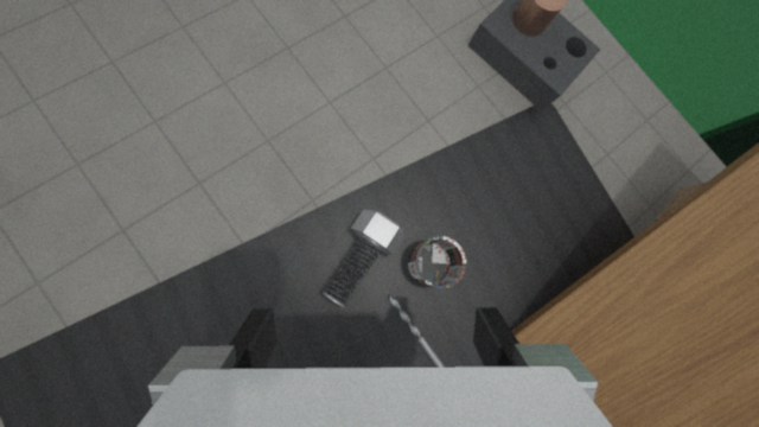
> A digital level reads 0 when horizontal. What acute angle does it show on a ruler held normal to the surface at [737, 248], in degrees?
65
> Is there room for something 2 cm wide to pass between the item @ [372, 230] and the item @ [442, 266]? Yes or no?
no
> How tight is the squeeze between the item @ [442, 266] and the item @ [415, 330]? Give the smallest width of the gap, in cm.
2
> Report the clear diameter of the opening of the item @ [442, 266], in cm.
3
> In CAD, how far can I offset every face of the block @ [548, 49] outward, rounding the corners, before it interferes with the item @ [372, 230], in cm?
17
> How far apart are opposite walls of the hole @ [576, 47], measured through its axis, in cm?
2
